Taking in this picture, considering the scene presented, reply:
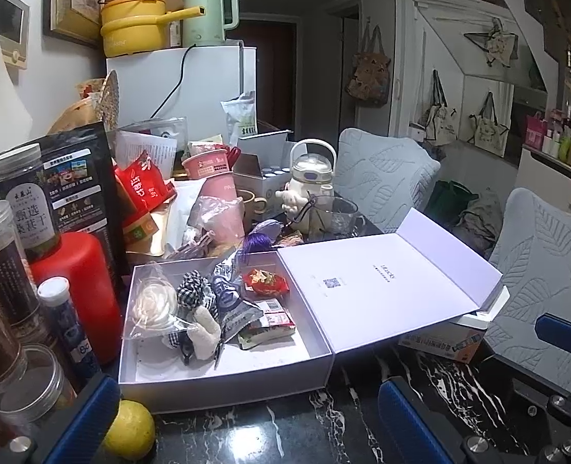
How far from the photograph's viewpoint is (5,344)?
0.162m

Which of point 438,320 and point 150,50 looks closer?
point 438,320

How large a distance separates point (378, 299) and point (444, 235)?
175mm

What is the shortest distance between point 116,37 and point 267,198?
2.486 ft

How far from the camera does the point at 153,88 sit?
924mm

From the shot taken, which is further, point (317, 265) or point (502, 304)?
point (317, 265)

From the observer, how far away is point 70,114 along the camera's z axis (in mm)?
347

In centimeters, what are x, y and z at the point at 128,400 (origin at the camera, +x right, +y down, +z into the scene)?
(-14.6, 15.5, 23.9)

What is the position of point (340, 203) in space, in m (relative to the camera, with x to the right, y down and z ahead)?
(0.106, -0.057, 0.604)

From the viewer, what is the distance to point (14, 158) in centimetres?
21.2

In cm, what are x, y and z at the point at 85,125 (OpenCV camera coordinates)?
(-26.0, -15.7, 35.1)

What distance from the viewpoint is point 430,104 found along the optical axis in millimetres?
1935

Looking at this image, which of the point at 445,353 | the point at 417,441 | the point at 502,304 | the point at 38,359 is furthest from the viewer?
the point at 445,353

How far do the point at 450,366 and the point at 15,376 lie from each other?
19.63 inches

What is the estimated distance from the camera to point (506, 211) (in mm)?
617

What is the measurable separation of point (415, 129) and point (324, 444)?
6.902ft

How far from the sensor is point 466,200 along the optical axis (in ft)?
6.415

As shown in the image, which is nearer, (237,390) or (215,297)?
(237,390)

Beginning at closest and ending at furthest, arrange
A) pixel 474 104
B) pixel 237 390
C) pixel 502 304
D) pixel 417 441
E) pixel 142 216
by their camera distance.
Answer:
pixel 417 441
pixel 237 390
pixel 502 304
pixel 142 216
pixel 474 104

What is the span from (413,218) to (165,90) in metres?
0.868

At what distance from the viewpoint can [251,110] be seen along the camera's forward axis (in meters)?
0.806

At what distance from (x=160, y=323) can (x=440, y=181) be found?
222.2 centimetres

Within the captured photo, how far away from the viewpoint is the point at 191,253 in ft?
1.542
